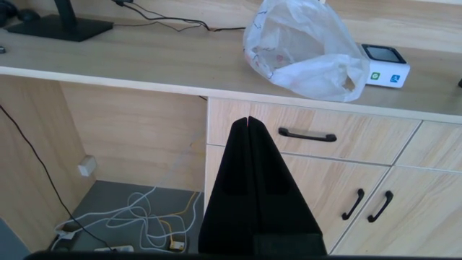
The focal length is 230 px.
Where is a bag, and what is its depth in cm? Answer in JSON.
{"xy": [303, 47], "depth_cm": 66.7}
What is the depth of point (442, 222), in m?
0.692
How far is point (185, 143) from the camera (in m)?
1.276
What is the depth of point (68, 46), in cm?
60.7
